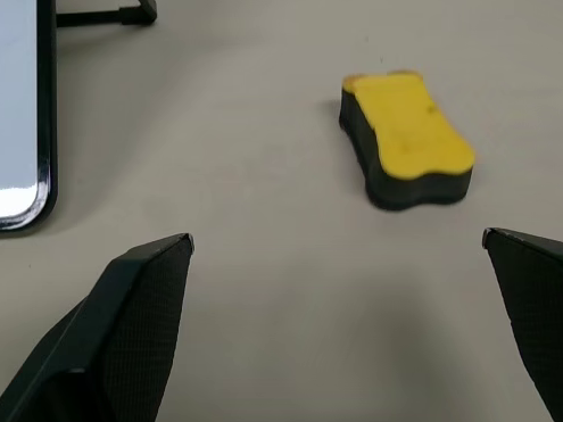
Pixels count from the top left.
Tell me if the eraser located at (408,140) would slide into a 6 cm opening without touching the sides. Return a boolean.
true
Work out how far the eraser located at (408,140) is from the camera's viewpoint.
approximately 17.0 cm
